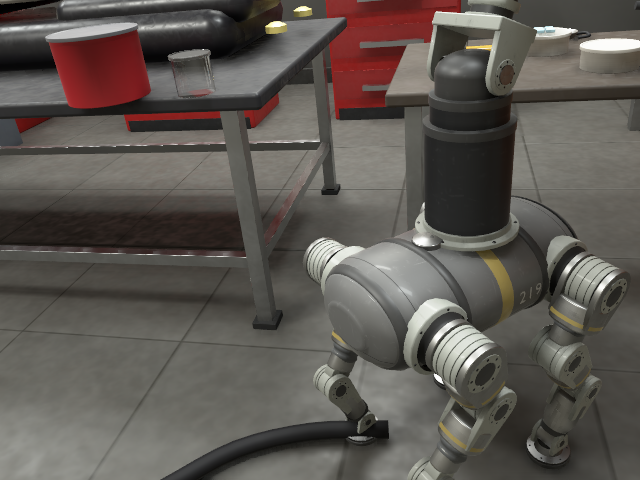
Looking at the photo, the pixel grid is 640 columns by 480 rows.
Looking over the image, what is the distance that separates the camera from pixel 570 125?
3.268m

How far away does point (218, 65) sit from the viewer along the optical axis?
1.762 m

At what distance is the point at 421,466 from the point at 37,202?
8.710 feet

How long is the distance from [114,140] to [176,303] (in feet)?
7.365

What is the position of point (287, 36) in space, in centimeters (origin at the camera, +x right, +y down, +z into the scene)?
(-12.2, -76.3, 213.4)

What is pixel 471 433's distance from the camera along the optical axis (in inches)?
39.26

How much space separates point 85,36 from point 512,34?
38.41 inches

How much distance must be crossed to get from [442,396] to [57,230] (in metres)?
2.002

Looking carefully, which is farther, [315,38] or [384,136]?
[384,136]

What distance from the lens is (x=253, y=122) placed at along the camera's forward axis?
3793 millimetres

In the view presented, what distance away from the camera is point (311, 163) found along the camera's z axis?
94.53 inches

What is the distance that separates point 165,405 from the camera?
62.37 inches

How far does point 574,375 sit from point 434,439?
0.414 m

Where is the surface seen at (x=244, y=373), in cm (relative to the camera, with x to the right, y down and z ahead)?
(-22.1, 39.1, 166.9)

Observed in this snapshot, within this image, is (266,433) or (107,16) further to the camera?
(107,16)

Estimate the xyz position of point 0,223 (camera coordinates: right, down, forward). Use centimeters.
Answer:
(-158.1, -8.2, 281.8)

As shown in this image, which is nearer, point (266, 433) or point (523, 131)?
point (266, 433)

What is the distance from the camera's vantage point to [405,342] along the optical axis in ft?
3.111

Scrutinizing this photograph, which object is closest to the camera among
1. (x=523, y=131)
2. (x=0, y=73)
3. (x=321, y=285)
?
(x=321, y=285)

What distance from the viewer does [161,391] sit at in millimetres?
1636

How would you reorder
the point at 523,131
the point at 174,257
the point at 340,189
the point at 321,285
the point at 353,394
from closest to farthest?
the point at 321,285, the point at 353,394, the point at 174,257, the point at 340,189, the point at 523,131

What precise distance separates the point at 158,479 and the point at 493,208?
1002 millimetres

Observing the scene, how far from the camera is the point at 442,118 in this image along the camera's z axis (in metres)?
0.972
